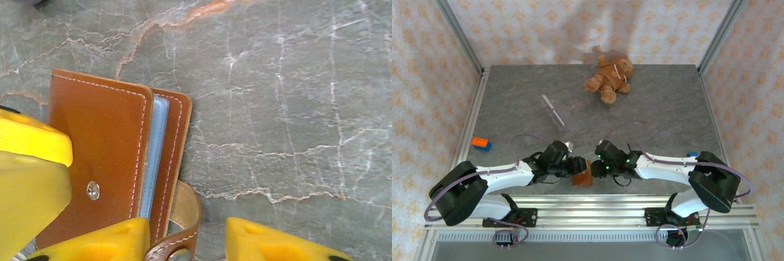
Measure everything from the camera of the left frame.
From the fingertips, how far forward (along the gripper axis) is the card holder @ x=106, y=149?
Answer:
Looks like 2.8 centimeters.
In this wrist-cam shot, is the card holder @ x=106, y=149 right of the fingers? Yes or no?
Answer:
no
